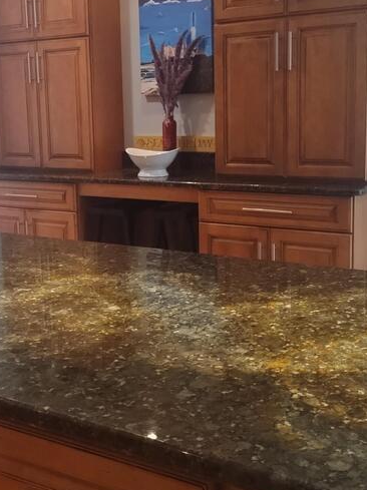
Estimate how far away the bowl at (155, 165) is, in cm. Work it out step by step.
Endpoints: (125, 150), (178, 152)
True size ≈ 27.8 cm
Size in the image = √((178 − 125)² + (152 − 150)²) = 53 px
Focal length ≈ 740 px
Depth = focal length × true size ÷ size in the image = 740 × 27.8 ÷ 53 = 388.2 cm
